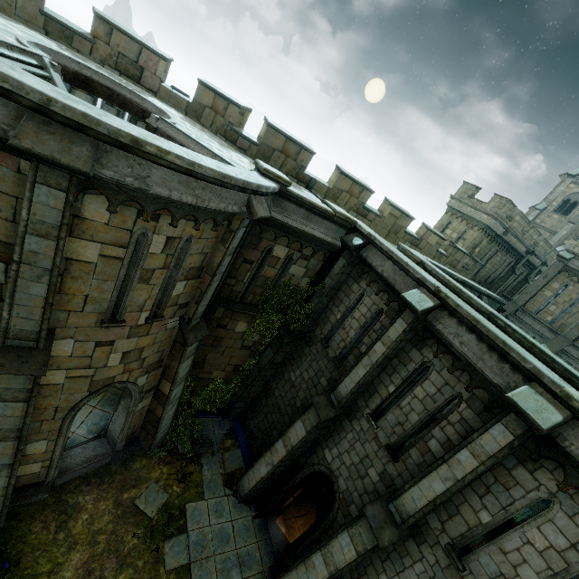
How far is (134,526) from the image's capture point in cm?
899

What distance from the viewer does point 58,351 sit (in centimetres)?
650

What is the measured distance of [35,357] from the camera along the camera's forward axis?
588 cm

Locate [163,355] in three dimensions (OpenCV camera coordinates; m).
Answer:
(-3.94, 2.08, 9.04)

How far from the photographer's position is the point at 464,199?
22.5m

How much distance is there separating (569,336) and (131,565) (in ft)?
75.6

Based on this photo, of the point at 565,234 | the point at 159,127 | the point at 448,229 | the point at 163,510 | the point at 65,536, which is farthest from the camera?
the point at 565,234

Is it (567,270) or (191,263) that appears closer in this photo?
(191,263)

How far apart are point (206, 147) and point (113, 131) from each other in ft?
11.1

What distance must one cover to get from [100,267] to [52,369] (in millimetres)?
2965

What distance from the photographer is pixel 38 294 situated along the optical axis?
5309mm

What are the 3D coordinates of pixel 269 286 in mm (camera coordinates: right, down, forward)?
(-738, -115, 10500)

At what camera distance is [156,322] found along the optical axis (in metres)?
7.73

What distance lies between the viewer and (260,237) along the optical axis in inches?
378

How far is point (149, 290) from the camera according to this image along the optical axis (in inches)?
269

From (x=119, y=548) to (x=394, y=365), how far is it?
966cm

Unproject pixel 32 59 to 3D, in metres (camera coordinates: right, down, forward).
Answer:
(-5.13, -4.59, 5.77)

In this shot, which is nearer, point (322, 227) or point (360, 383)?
point (360, 383)

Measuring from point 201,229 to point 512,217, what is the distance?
79.1 ft

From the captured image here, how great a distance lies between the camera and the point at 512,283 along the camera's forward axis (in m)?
27.9

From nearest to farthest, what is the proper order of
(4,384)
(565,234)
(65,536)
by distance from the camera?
(4,384) → (65,536) → (565,234)

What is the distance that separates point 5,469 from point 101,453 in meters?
3.27

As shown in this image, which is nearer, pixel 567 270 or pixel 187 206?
pixel 187 206
